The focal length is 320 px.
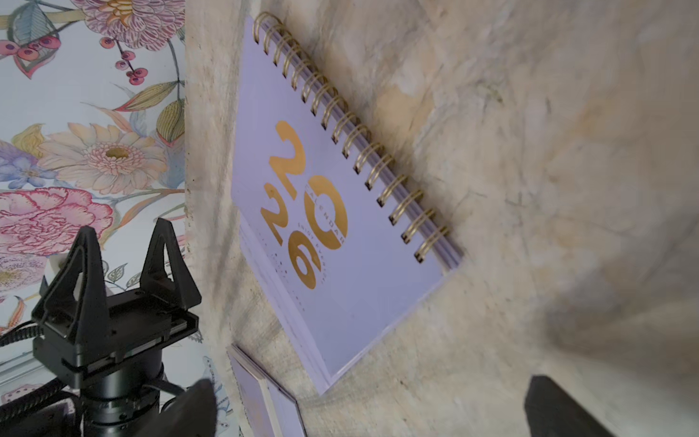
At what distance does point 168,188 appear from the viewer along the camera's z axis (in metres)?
0.489

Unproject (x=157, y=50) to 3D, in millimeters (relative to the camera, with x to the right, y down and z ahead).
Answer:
(-182, -149, 316)

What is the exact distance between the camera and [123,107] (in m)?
0.345

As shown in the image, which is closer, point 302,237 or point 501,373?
point 501,373

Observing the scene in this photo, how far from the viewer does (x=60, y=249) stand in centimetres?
47.9

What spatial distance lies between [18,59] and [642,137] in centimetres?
39.5

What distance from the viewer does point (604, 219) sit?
0.079 m

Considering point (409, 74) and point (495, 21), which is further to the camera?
point (409, 74)

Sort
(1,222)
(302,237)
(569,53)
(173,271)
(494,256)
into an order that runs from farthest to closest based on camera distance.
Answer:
(1,222)
(173,271)
(302,237)
(494,256)
(569,53)

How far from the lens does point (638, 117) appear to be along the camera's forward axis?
0.069 meters

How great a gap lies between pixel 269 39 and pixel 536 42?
0.394 ft

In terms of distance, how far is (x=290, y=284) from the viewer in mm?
223

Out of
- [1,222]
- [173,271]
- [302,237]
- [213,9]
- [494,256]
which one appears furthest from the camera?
[1,222]

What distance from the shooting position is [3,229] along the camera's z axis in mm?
397

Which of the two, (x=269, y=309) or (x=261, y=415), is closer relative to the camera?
(x=269, y=309)

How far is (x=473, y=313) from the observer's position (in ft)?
0.401

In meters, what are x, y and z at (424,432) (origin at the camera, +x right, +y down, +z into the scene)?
(0.041, 0.108, 0.170)

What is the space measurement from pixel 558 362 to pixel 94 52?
1.268 feet

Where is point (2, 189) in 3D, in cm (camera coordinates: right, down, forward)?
(-36.1, -2.7, 35.4)

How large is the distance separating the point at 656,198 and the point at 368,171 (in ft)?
0.286

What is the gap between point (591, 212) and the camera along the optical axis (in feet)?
0.267

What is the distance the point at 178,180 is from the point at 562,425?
522mm

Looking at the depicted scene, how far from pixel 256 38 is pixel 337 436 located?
285 millimetres
